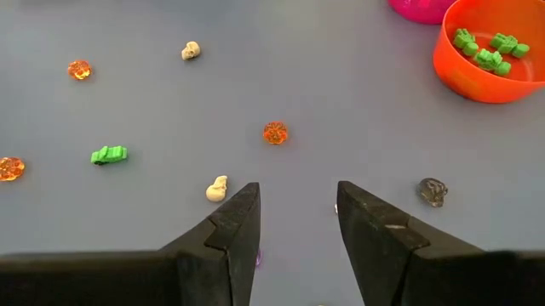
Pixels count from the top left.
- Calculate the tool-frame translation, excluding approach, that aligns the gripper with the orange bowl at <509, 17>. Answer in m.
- Go 0.238 m to the right and 0.086 m up.
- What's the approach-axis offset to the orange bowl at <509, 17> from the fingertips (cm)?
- Estimated 22.3 cm.
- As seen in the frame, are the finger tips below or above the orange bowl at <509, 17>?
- The finger tips appear below the orange bowl at <509, 17> in the frame.
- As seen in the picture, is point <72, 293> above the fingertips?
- No.
